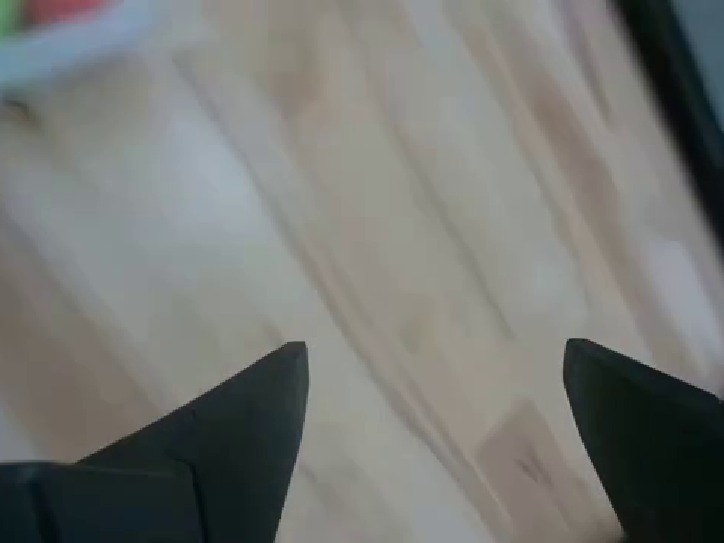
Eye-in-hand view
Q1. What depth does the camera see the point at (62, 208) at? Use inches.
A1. 7.0 inches

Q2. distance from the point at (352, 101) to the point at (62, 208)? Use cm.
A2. 12.1 centimeters

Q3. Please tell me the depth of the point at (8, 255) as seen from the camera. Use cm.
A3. 17.1 centimeters

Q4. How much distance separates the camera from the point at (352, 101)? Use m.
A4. 0.220 meters

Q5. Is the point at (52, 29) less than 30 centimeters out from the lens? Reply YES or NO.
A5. YES

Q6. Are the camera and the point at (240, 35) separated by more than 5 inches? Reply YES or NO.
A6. YES

